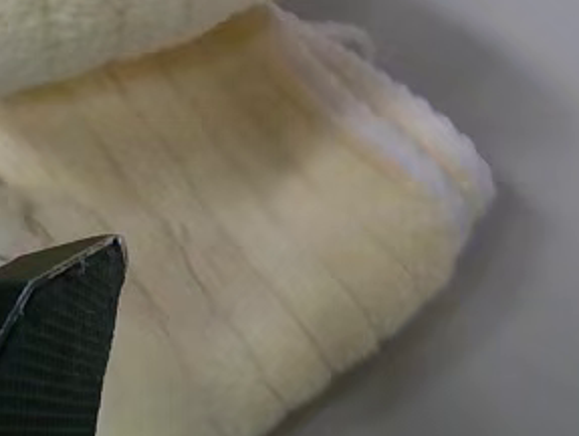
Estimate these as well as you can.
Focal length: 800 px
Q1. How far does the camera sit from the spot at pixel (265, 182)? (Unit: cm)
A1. 20.9 cm

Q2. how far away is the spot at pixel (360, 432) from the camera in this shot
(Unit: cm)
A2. 17.1 cm

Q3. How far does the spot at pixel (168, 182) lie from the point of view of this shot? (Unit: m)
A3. 0.212 m

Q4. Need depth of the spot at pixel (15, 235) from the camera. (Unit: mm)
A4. 206 mm

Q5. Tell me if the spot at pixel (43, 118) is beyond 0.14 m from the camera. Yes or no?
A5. Yes

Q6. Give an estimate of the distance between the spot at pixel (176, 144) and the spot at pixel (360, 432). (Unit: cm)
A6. 9.2 cm

